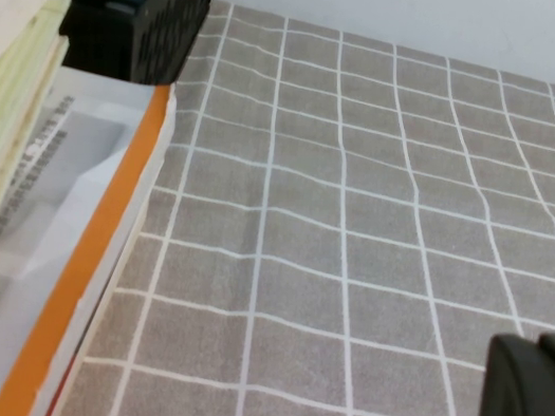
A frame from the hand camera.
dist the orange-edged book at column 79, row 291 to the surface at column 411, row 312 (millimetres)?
208 millimetres

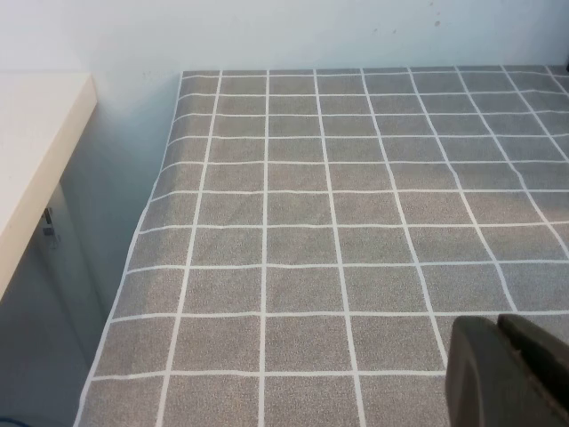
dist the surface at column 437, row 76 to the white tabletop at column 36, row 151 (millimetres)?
397 millimetres

